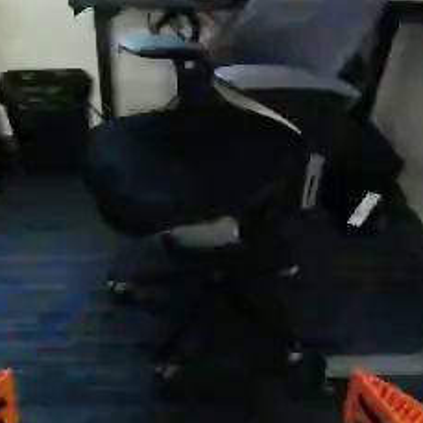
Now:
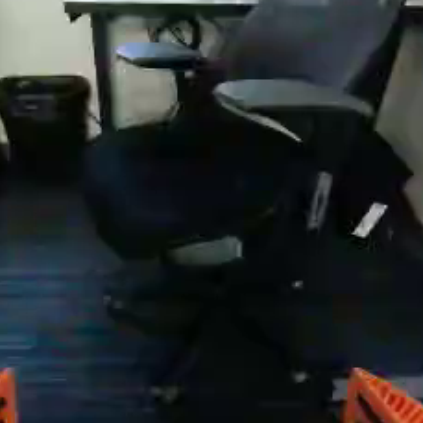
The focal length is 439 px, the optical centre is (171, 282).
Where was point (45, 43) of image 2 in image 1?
[48, 37]
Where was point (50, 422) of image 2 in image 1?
[54, 398]
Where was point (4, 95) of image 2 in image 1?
[9, 87]
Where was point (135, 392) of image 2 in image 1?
[137, 370]
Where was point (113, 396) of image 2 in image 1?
[115, 373]
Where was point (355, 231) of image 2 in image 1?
[350, 220]
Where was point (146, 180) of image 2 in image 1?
[148, 163]
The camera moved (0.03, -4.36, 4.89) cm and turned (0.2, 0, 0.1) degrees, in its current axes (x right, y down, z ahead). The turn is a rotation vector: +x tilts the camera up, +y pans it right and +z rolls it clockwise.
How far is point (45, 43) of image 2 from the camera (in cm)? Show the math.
Same point in image 1: (48, 37)
Lens distortion: small
With the camera's turn undone = (48, 37) rotated by (-0.2, 0, -0.1) degrees = (48, 39)
Shift in y = 39 − 43 = -4 px, too small to triangulate
Estimated depth ≈ 180.8 cm
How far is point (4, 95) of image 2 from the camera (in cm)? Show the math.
Same point in image 1: (9, 87)
Lens distortion: small
With the camera's turn undone = (9, 87) rotated by (-0.2, 0, -0.1) degrees = (9, 89)
Shift in y = 89 − 95 = -6 px, too small to triangulate
Estimated depth ≈ 175.2 cm
